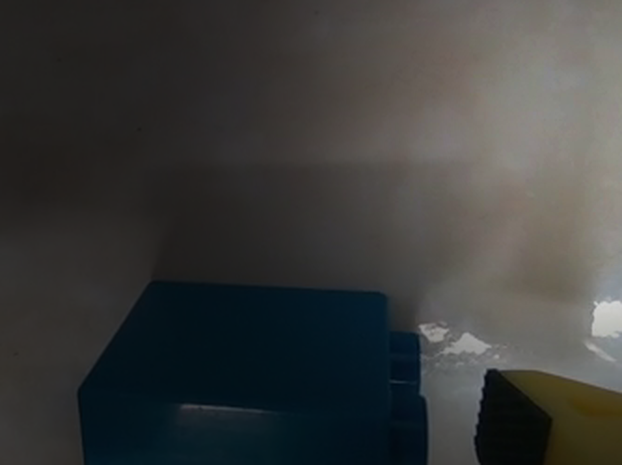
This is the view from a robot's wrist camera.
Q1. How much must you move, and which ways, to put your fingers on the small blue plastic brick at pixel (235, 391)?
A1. Left: 0.0 inches / up: 0.2 inches / back: 0.1 inches.

